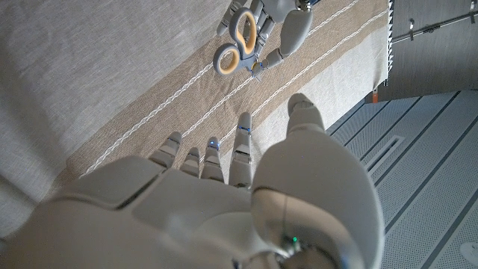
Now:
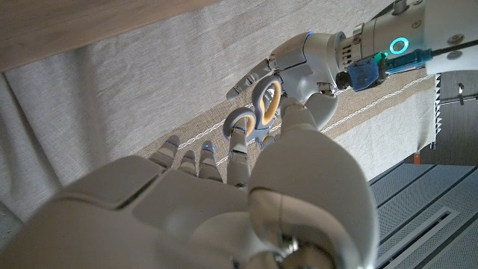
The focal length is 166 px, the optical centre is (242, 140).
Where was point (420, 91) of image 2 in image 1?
[375, 30]
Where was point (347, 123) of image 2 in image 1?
[310, 71]
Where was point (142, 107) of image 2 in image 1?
[84, 84]
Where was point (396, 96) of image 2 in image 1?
[354, 37]
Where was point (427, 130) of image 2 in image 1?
[381, 69]
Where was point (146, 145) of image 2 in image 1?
[102, 125]
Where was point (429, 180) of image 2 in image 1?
[384, 115]
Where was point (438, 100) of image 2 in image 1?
[390, 37]
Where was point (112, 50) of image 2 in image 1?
[18, 13]
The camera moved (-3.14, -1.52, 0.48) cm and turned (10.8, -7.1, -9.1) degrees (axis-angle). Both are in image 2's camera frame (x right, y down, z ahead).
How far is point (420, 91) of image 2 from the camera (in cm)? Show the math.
Same point in image 1: (375, 30)
Lens distortion: small, but non-square pixels can throw off triangulation
Depth by eye ≈ 77.9 cm
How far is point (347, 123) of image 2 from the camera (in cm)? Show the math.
Same point in image 1: (310, 71)
Lens distortion: small, but non-square pixels can throw off triangulation
Depth by eye ≈ 69.6 cm
